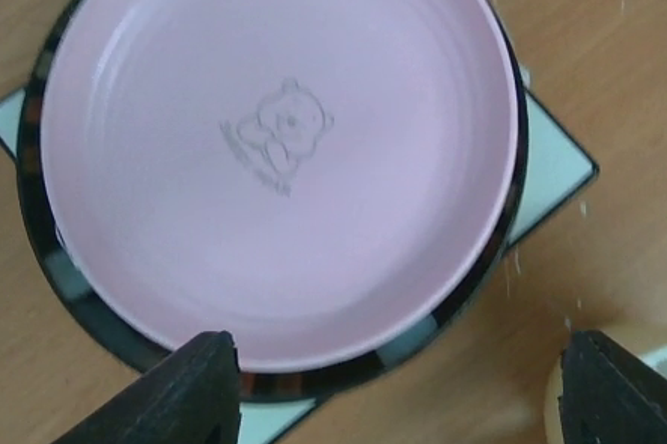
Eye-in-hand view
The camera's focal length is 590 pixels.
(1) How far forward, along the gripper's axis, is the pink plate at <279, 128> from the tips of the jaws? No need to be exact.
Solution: Approximately 7in.
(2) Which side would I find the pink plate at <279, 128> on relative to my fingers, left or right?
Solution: Left.
